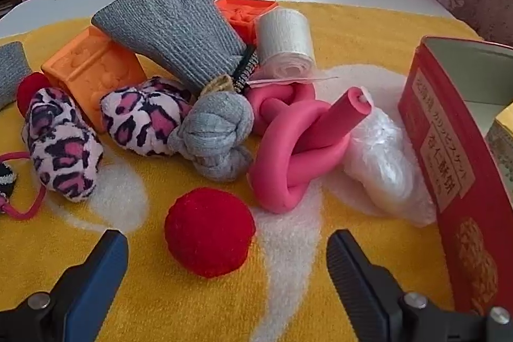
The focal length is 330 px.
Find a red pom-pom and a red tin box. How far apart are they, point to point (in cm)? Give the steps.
Red pom-pom: pixel (210, 231), depth ≈ 13.1 cm
Red tin box: pixel (452, 169), depth ≈ 14.3 cm
Difference across the image ≈ 13.0 cm
Depth difference = 14.3 - 13.1 = 1.2 cm
Distance = √(difference across the image² + depth difference²) = √(13.0² + 1.2²) = 13.1 cm
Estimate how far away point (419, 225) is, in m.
0.15
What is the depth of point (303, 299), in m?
0.14
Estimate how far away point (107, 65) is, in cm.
20.8
